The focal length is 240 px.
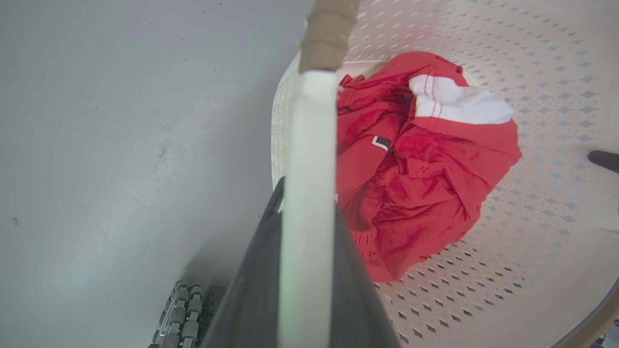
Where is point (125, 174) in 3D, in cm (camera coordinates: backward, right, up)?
(-36.4, -28.6, -1.3)

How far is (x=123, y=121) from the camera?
35.2 cm

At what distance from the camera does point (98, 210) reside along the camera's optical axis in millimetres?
361

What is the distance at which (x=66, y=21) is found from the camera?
31.0 cm

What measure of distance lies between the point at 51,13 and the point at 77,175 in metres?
0.23

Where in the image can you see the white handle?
(311, 121)

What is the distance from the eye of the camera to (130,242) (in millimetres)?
371

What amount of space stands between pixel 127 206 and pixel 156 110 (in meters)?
0.16

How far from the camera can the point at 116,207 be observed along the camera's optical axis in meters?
0.37

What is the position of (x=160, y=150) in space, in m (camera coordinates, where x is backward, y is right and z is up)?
(-0.363, -0.228, 0.025)

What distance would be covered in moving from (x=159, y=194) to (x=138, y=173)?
4.7 centimetres

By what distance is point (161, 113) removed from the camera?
357 mm

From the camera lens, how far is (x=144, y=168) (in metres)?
0.37

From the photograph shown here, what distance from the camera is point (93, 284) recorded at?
1.196 ft
